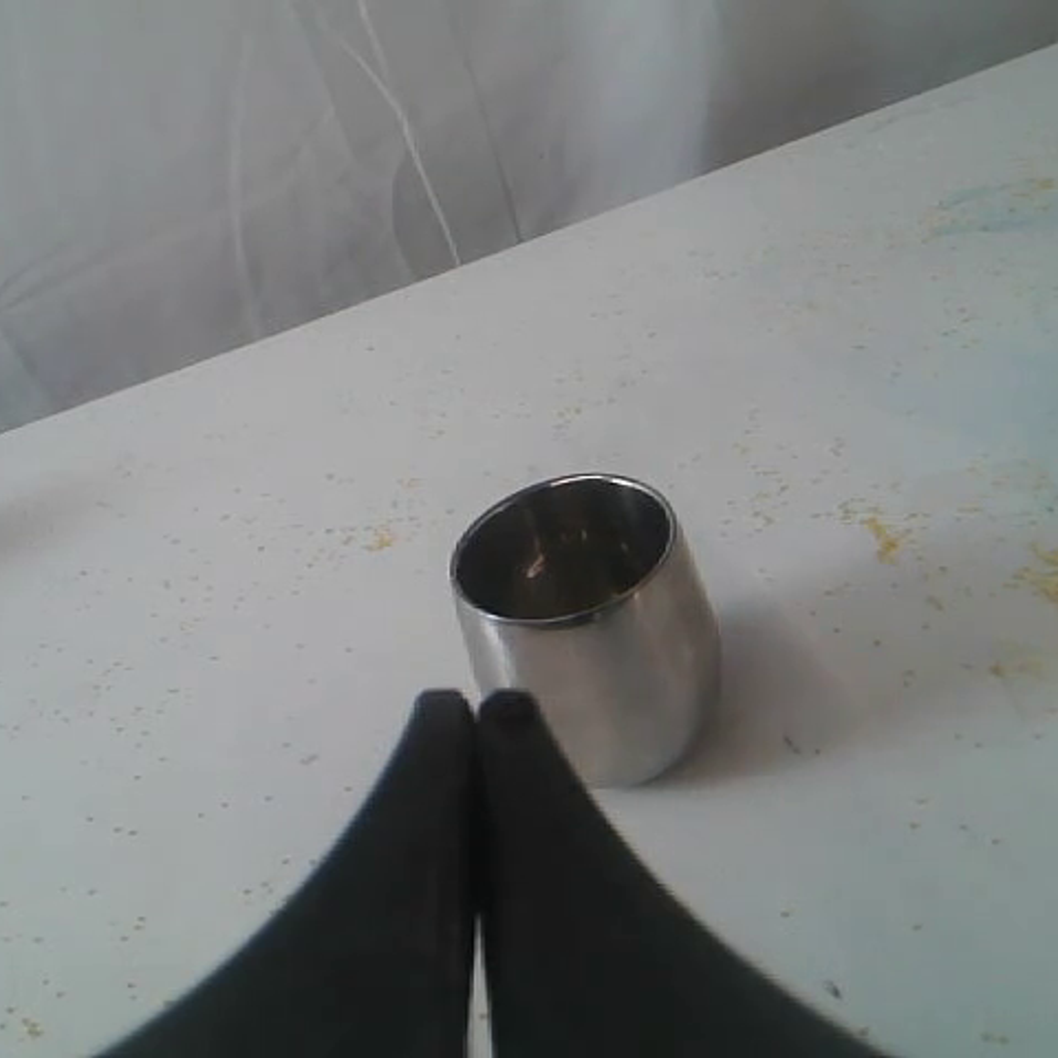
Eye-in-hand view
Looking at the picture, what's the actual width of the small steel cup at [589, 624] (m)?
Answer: 0.073 m
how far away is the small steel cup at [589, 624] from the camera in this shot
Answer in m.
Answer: 0.287 m
